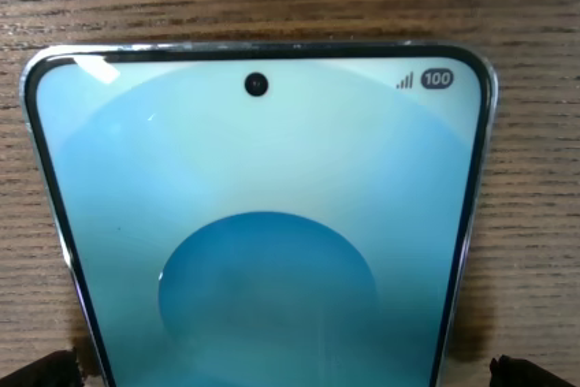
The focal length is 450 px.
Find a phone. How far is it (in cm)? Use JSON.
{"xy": [260, 167], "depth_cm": 7.7}
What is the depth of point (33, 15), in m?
0.069
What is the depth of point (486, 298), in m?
0.098
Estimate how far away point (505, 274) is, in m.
0.095
